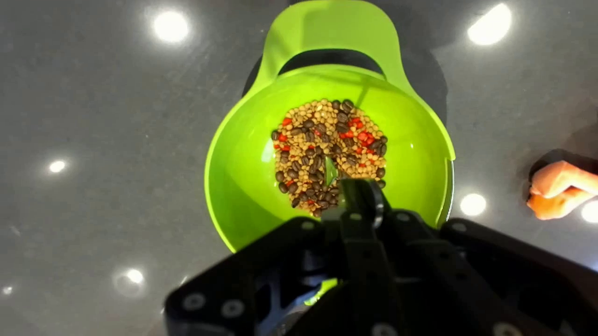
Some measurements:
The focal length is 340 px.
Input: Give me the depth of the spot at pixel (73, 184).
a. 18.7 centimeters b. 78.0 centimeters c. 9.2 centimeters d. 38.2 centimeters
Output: d
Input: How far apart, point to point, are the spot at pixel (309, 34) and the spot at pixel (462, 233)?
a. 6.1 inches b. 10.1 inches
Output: a
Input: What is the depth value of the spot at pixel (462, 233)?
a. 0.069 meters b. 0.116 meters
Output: b
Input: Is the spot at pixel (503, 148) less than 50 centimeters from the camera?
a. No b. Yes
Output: b
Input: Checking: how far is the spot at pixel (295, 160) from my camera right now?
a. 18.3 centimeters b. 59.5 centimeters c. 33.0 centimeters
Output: c
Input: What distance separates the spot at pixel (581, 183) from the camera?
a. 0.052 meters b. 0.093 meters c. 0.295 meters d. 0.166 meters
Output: c
